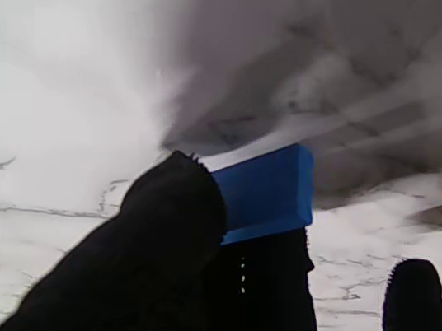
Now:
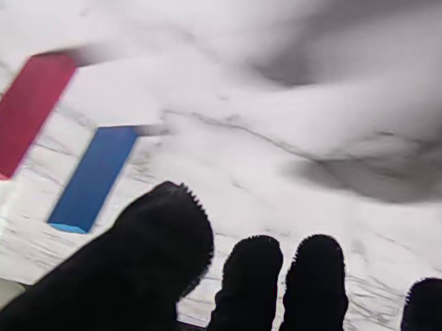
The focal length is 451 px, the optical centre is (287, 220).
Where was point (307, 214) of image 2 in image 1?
hidden
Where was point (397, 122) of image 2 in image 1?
[115, 170]
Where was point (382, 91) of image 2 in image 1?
[73, 151]
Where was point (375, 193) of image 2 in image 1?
hidden
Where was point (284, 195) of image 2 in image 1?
hidden
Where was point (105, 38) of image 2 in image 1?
out of view
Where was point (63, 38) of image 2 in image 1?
out of view
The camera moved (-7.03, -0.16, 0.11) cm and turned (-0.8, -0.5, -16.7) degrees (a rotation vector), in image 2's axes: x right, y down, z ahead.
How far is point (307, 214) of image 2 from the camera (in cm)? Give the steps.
In image 1: hidden, so can't triangulate
Estimated depth ≈ 19.5 cm
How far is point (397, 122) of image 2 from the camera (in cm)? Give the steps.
In image 1: (115, 170)
Lens distortion: small
With the camera's turn undone = (115, 170) rotated by (0.8, 0.5, 16.7) degrees = (142, 117)
Parallax in x = 142 - 397 = -255 px
Pixels from centre = 142 - 287 = -145 px
Depth = (focal length * move right - pixels from centre * move ahead) / parallax = (451 * (-7.03) - (-145) * 0.11) / (-255) = (-3170.53 - (-15.95)) / (-255) = -3154.58 / (-255) = 12.4 cm
